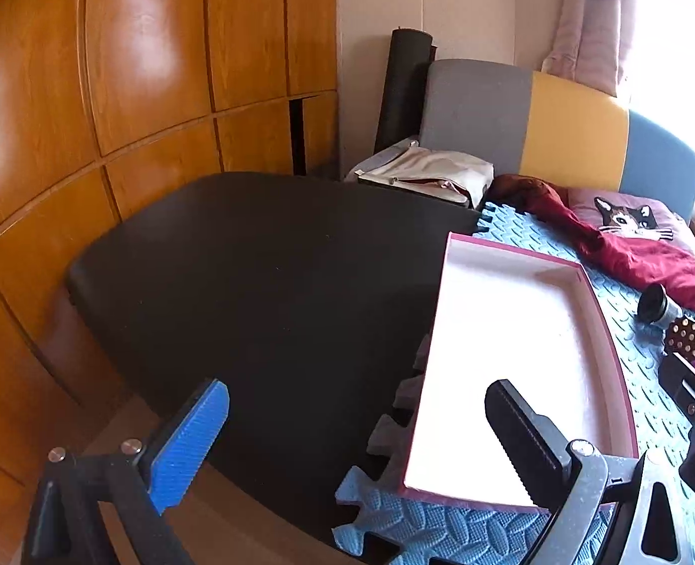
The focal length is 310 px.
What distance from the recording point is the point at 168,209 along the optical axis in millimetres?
614

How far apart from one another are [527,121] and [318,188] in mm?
763

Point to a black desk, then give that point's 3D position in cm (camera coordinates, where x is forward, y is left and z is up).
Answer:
(258, 291), at (37.0, 11.0, -1.0)

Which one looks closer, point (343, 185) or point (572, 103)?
point (343, 185)

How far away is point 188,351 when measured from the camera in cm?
29.6

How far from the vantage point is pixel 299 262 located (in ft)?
1.358

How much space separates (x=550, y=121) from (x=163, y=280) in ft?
3.735

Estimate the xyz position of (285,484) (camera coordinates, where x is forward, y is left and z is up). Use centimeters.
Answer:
(18.7, 4.7, -14.7)

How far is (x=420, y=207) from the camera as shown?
1.760ft

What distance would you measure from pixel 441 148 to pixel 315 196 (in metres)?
0.648

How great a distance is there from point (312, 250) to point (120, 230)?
0.496 m

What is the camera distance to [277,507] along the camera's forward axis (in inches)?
6.79

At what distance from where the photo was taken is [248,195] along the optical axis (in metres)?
0.624

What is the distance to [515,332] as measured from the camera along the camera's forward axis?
10.62 inches

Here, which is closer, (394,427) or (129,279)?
(394,427)

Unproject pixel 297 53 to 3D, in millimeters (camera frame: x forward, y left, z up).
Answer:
(973, 204, 916)

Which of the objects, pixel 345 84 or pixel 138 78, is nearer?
pixel 138 78

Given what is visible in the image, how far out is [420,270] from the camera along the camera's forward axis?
386 mm
